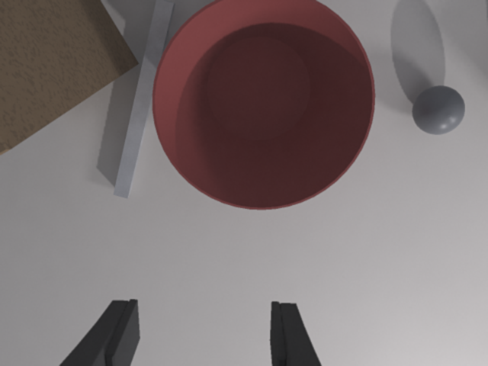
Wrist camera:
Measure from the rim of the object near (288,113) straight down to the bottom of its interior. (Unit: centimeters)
7
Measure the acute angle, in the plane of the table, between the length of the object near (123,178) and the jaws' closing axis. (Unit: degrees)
73
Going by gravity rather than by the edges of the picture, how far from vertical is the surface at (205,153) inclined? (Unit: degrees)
26
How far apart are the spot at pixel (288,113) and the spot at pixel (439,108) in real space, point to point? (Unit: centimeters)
12
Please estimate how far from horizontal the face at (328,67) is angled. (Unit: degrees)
63
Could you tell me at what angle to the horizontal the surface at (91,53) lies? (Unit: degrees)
90
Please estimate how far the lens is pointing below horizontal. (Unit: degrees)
68
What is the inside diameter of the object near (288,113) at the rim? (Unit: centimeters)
15
